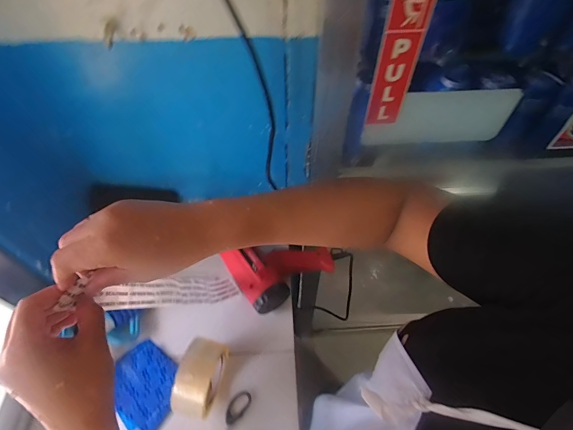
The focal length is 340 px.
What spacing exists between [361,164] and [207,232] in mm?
397

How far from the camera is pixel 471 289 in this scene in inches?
35.92

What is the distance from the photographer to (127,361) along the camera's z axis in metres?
0.566

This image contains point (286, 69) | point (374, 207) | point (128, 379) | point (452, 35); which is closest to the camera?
point (374, 207)

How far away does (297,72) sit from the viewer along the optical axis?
472 mm

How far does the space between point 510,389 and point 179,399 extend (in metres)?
0.881

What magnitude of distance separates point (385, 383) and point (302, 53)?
0.400 m

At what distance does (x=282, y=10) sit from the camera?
16.43 inches

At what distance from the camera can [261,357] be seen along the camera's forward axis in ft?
1.936

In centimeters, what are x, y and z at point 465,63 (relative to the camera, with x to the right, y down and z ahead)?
(72.3, -61.3, 136.8)

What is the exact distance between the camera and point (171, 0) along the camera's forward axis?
41.3 cm

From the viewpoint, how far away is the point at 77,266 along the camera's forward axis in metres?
0.259

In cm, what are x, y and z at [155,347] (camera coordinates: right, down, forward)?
(-22.6, 22.9, 58.5)

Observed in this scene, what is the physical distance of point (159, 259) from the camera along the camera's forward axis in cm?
27.6

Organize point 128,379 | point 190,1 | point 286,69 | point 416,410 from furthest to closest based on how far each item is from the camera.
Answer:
point 128,379 → point 286,69 → point 190,1 → point 416,410

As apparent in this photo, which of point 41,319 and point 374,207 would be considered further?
point 374,207

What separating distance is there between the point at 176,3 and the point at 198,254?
0.323 m

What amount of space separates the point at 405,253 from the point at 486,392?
82.4 cm

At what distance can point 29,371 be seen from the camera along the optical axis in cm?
24.5

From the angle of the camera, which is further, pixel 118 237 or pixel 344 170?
pixel 344 170

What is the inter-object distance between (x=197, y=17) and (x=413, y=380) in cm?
46.7

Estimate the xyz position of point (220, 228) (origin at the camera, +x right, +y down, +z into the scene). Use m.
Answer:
(-0.060, 0.012, 0.306)

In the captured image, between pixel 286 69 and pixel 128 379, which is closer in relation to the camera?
pixel 286 69
